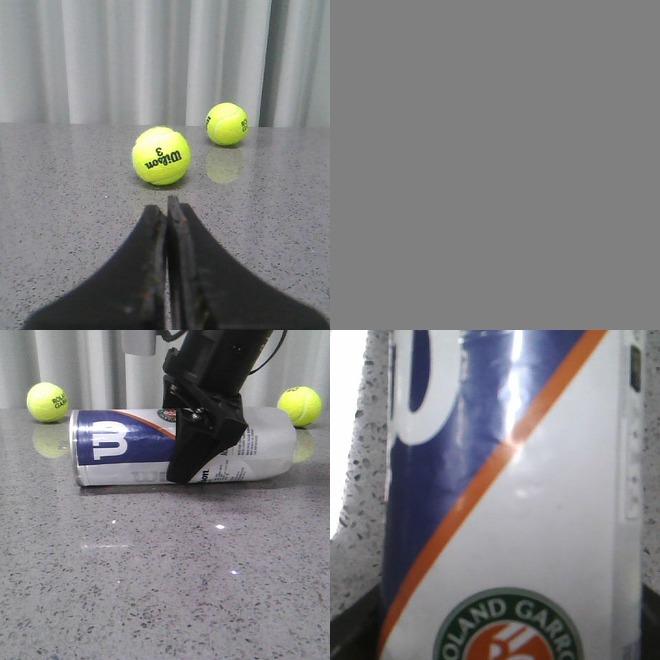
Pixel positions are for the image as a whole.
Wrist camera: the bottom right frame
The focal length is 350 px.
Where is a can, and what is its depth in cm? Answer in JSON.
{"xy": [513, 510], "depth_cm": 6.1}
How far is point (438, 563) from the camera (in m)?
0.063
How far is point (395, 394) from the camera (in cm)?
7.0
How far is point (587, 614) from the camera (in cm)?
6.4
